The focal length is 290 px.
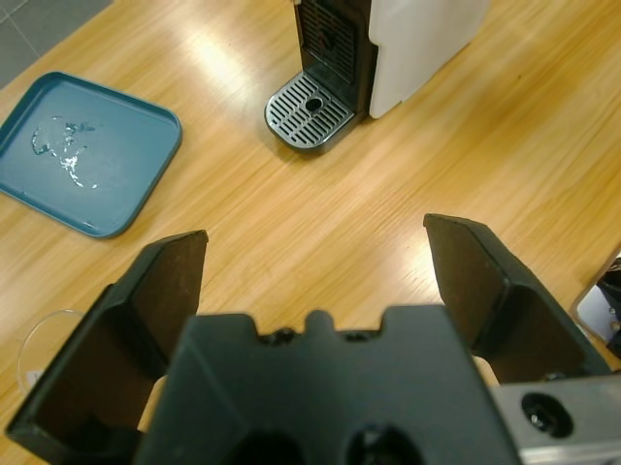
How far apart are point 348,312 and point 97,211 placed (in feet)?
0.99

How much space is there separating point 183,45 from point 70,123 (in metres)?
0.18

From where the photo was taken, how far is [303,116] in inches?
12.23

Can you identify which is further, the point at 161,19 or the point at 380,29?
the point at 161,19

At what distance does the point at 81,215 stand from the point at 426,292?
15.15 inches

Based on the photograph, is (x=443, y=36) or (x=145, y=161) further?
(x=145, y=161)

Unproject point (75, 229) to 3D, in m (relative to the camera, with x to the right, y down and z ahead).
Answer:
(-0.263, -0.024, 0.311)

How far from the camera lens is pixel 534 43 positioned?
1.130 ft

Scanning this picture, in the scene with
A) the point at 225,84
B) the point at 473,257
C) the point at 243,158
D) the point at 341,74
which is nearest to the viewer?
the point at 473,257

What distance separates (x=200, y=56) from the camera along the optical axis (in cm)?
37.1

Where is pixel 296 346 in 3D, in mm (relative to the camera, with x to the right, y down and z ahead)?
(-4, 17, 52)

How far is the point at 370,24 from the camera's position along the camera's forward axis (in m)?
0.21

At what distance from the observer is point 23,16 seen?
1.50 metres

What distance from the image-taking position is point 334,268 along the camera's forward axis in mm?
295

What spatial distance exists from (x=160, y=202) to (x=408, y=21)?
0.30 m

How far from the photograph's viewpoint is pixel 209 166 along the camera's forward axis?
1.090 feet

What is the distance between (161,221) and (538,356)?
342 mm

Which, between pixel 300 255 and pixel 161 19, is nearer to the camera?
pixel 300 255

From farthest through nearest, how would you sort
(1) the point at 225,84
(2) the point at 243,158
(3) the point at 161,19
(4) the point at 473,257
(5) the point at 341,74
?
(3) the point at 161,19 > (1) the point at 225,84 > (2) the point at 243,158 > (5) the point at 341,74 > (4) the point at 473,257

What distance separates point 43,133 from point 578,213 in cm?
62.8

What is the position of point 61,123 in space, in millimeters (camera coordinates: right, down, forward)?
(-322, -161, 355)

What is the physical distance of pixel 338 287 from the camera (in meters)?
0.29

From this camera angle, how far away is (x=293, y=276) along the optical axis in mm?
296
